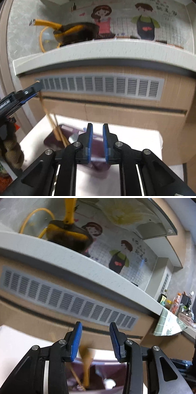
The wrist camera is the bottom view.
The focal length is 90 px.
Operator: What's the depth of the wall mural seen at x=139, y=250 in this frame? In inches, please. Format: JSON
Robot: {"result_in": 36.3}
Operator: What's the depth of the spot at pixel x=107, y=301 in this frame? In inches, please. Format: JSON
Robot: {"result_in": 12.7}
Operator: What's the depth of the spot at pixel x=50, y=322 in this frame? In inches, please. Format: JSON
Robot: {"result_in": 11.1}
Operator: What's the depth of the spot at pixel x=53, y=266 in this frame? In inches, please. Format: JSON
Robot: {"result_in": 9.2}
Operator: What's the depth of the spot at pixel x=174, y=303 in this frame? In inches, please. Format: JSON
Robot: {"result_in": 30.3}
